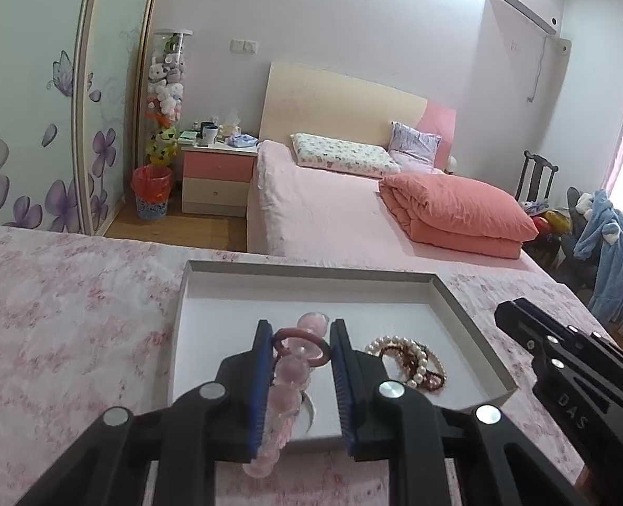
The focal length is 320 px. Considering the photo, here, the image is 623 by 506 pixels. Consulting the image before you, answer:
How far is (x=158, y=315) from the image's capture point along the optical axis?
11.76 inches

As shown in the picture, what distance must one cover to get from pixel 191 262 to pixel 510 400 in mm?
395

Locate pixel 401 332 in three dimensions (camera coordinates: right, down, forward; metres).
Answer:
(0.106, 0.092, 0.359)

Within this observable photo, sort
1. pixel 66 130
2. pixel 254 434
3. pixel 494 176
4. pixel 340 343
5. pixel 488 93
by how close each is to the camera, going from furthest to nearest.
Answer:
1. pixel 494 176
2. pixel 488 93
3. pixel 66 130
4. pixel 340 343
5. pixel 254 434

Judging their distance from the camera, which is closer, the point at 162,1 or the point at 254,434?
the point at 254,434

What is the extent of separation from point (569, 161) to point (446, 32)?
157.1cm

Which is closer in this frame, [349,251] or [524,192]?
[349,251]

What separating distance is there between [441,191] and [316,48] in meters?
1.358

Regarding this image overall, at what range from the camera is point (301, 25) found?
175.6cm

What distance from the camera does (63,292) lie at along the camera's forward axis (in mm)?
280

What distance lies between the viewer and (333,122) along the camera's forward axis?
210.1 cm

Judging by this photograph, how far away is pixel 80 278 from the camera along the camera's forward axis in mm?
308

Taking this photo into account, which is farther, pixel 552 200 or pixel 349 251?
pixel 552 200

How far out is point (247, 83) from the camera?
6.265 ft

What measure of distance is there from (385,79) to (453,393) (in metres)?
2.280

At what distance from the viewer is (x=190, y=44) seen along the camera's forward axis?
1.680 meters

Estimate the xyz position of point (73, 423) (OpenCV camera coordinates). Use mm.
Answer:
(-184, 134, 173)

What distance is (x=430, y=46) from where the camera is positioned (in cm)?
194.1

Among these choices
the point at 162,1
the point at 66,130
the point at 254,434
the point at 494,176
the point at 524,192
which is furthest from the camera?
the point at 494,176

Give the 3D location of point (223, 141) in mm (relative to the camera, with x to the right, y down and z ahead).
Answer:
(-551, -705, 1884)

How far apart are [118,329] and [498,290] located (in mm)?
566

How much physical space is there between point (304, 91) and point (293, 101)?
9.9cm

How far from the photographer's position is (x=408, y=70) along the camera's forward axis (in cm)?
202.9
